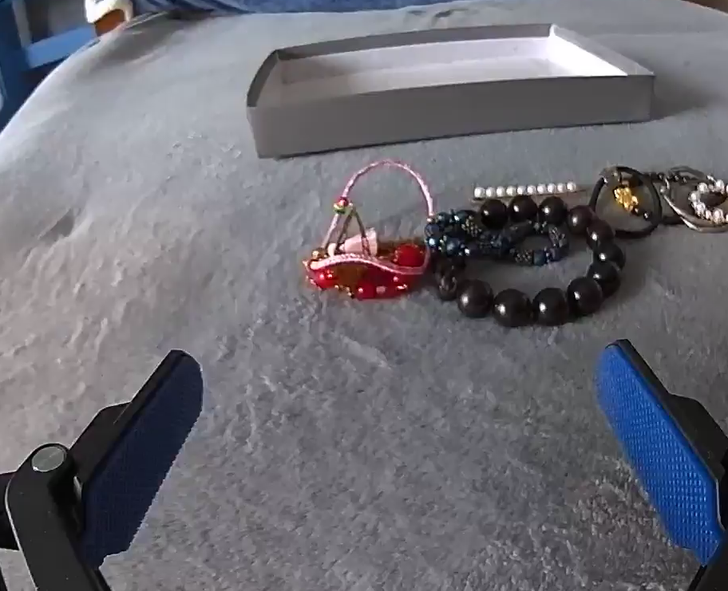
How far is the point at (x=24, y=222) away from the point at (x=352, y=33), in centimeters? Answer: 51.7
How far is the point at (x=512, y=309) away from the point at (x=329, y=36), in centimeters? Answer: 59.4
How far is the point at (x=262, y=83) away from the point at (x=366, y=113), in centimeters? Answer: 12.7
Estimate how far from the lens the point at (x=329, y=36) is. (Unit: centimeters) Answer: 62.5
I'd like the distance from the camera to the point at (x=262, y=83). (Unit: centimeters) Answer: 36.4
Would you say the point at (x=352, y=33) or the point at (x=24, y=222) is farther from the camera? Answer: point at (x=352, y=33)
